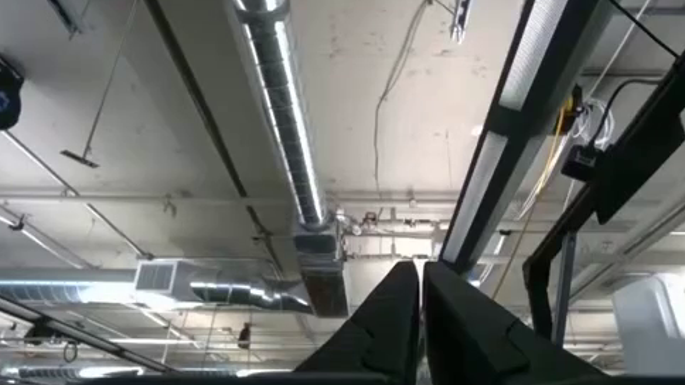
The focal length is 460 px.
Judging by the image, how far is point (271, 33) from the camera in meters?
1.266

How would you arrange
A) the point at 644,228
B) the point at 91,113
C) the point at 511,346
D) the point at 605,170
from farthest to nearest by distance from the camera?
1. the point at 644,228
2. the point at 91,113
3. the point at 605,170
4. the point at 511,346

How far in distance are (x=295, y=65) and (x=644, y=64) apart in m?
1.142

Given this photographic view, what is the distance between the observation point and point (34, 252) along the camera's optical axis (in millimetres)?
2779

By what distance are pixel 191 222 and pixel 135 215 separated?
0.279 metres

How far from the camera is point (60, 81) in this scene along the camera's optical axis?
66.91 inches

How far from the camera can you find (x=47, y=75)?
1.682 meters

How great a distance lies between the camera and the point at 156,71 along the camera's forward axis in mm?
1670

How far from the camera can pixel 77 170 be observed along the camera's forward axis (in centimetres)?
215.0

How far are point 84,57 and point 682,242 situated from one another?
117.01 inches

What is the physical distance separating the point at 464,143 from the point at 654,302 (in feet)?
4.621

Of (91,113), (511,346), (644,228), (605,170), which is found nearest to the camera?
(511,346)

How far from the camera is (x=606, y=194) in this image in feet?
2.242

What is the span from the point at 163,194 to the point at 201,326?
1.826 m

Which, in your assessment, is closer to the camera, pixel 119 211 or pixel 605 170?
pixel 605 170

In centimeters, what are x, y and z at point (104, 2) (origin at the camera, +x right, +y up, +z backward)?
(-70.9, 56.9, -143.5)

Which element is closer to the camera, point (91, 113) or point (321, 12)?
point (321, 12)

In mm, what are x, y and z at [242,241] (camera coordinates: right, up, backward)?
(-559, -279, -2652)

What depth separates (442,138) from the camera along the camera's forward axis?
181.5 centimetres

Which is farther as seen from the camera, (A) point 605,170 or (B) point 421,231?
(B) point 421,231

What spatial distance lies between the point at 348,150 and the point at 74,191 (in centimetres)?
136.8

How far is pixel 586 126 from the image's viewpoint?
1.602 m

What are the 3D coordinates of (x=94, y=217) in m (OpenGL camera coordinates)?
(-1.275, -0.130, -2.462)
